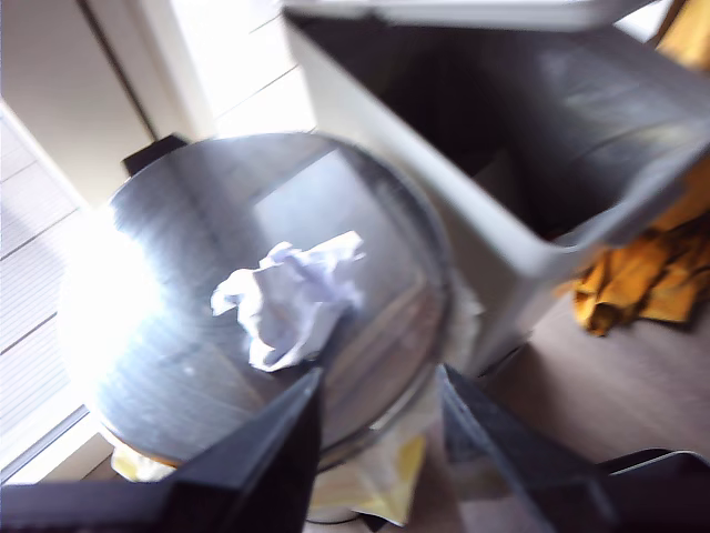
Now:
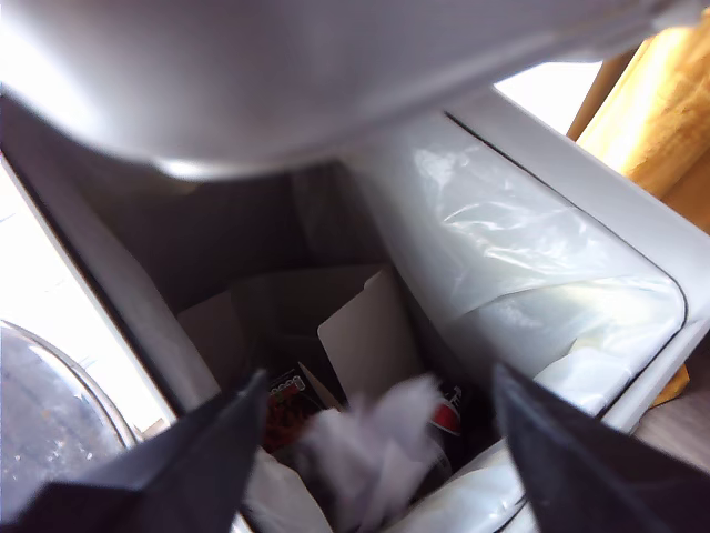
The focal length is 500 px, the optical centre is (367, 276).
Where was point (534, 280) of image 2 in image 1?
[621, 129]
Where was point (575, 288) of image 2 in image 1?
[647, 128]
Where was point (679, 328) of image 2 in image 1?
[704, 138]
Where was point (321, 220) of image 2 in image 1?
[456, 117]
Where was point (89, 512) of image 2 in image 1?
on the gripper
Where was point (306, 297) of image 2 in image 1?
hidden
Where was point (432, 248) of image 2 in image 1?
[548, 122]
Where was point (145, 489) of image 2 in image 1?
on the gripper
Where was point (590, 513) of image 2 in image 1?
on the gripper
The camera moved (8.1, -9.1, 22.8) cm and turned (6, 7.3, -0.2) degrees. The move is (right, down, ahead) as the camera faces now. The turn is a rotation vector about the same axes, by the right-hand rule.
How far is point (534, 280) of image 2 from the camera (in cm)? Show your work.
Match in image 1: (621, 129)
Lens distortion: small
Corrected for the turn = (621, 129) rotated by (-6, -7.3, 0.2) degrees = (541, 191)
Shift in y = 191 − 280 = -89 px
Pixels from centre = 191 − 276 = -85 px
Depth = (focal length × move down − pixels from centre × move ahead) / shift = (500 × (-9.1) − (-85) × 22.8) / (-89) = (-4550 − (-1938)) / (-89) = -2612 / (-89) = 29.3 cm
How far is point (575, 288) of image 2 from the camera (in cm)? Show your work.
Match in image 1: (647, 128)
Lens distortion: small
Corrected for the turn = (647, 128) rotated by (-6, -7.3, 0.2) degrees = (563, 191)
Shift in y = 191 − 288 = -97 px
Pixels from centre = 191 − 276 = -85 px
Depth = (focal length × move down − pixels from centre × move ahead) / shift = (500 × (-9.1) − (-85) × 22.8) / (-97) = (-4550 − (-1938)) / (-97) = -2612 / (-97) = 26.9 cm
